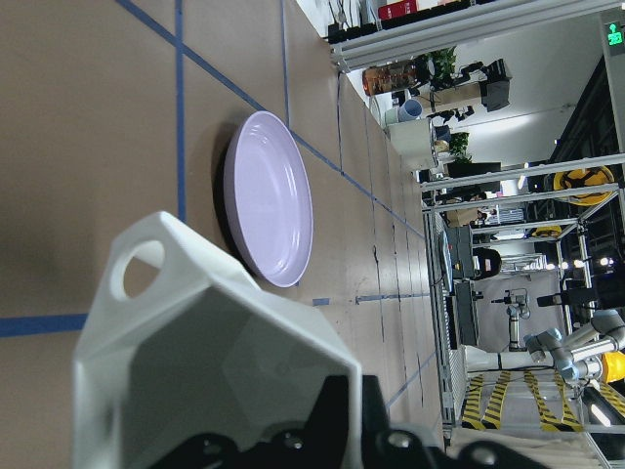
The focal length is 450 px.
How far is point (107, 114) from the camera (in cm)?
31.9
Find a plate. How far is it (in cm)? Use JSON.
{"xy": [266, 180], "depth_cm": 53.5}
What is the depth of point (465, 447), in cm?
11.0
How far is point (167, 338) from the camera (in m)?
0.164
